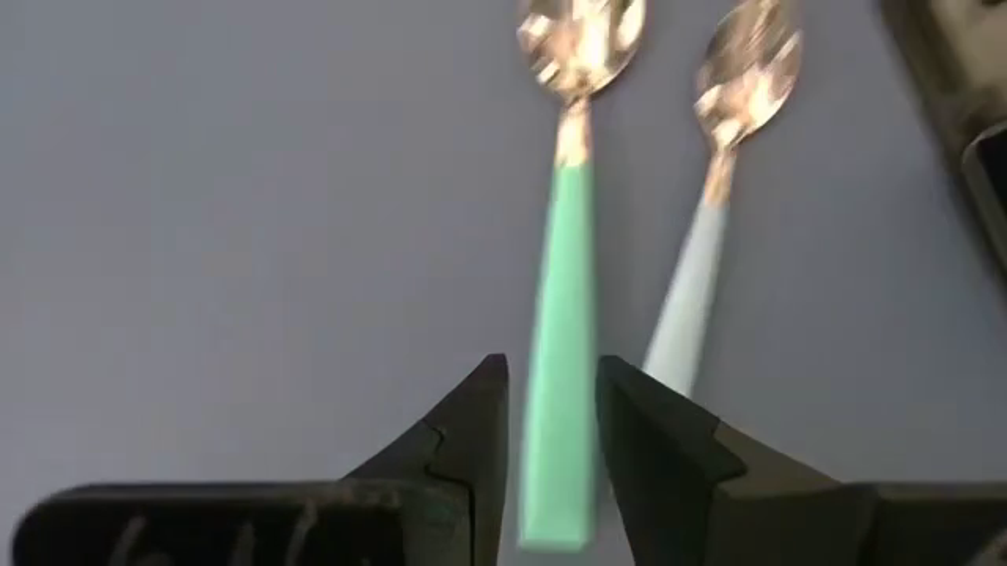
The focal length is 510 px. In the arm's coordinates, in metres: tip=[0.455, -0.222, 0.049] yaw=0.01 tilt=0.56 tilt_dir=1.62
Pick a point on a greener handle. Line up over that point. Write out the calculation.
Greener handle: at (560, 315)
Where the gripper would land: (547, 381)
Error right in the image ≈ 0.005 m
Error up in the image ≈ 0.020 m
Image right, in the arm's axes = (cos(yaw), sin(yaw)) = (cos(0.01), sin(0.01)) = (1.000, 0.010)
Image up, in the arm's axes = (-sin(yaw), cos(yaw)) = (-0.010, 1.000)
Move = error right · image right + error up · image up = 0.005 · (1.000, 0.010) + 0.020 · (-0.010, 1.000) = (0.005, 0.020) m
Target = tip + move = (0.455, -0.222) + (0.005, 0.020) = (0.460, -0.202) m
Distance to move = √(0.005² + 0.020²) = 0.021 m
Lined up to begin with (within 0.02 m)? 0.021 ≥ 0.02, so no
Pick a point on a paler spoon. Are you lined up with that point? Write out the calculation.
Paler spoon: at (686, 299)
Where the gripper would land: (547, 381)
Error right in the image ≈ 0.043 m
Error up in the image ≈ 0.025 m
Image right, in the arm's axes = (cos(yaw), sin(yaw)) = (cos(0.01), sin(0.01)) = (1.000, 0.010)
Image up, in the arm's axes = (-sin(yaw), cos(yaw)) = (-0.010, 1.000)
Move = error right · image right + error up · image up = 0.043 · (1.000, 0.010) + 0.025 · (-0.010, 1.000) = (0.043, 0.025) m
Target = tip + move = (0.455, -0.222) + (0.043, 0.025) = (0.498, -0.197) m
Distance to move = √(0.043² + 0.025²) = 0.050 m
Lined up (within 0.02 m)? 0.050 ≥ 0.02, so no
